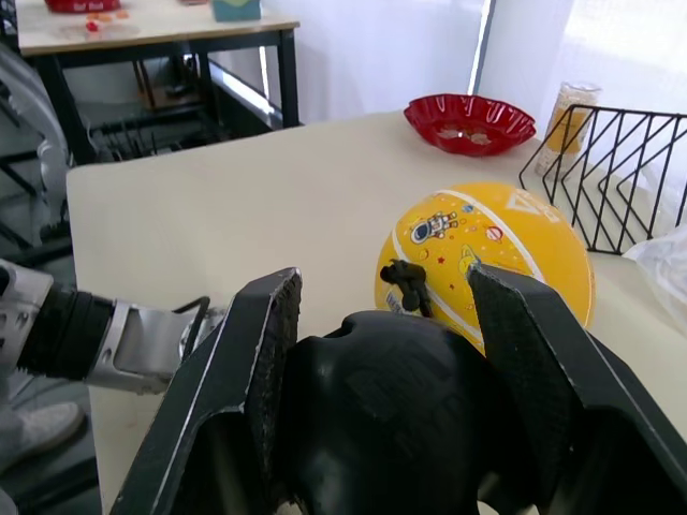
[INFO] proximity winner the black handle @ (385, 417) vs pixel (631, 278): the black handle @ (385, 417)
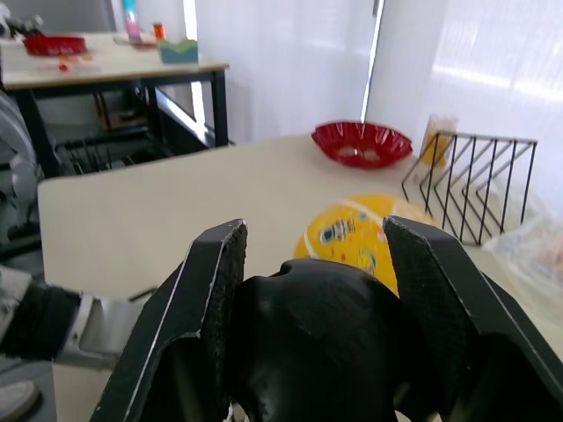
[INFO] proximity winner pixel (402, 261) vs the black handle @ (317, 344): the black handle @ (317, 344)
